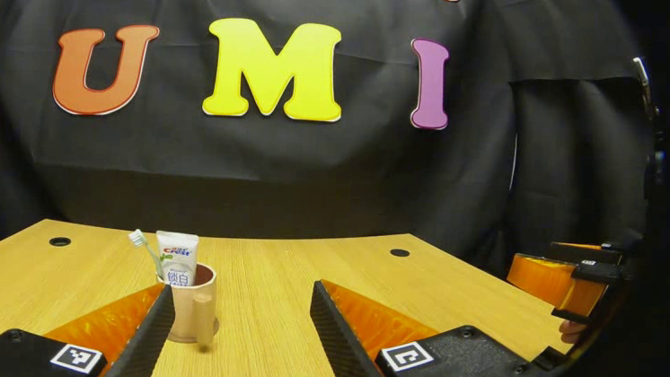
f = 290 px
Input: Is pixel 235,161 less than 46 cm out from the lens?
Output: No.
Input: Distance from camera to pixel 301,147: does it exceed 150 cm?
Output: No.
Input: Looking at this photo, would you say pixel 10,195 is nearer to the camera than pixel 335,346?
Output: No.
Input: how much further is pixel 409,247 than pixel 71,94 from the cam
Round it.
Output: 34 cm.
Input: Depth reading at pixel 425,155? Round it.
Output: 80 cm.
Input: Give the 3D distance separating pixel 409,247 and pixel 235,161. Round it.
Output: 52 cm.
Input: Tell me how far it is between pixel 425,155 and pixel 301,147. Round it.
Output: 37 cm.
Input: How far is pixel 71,94 to pixel 335,346? Round it.
Output: 75 cm.
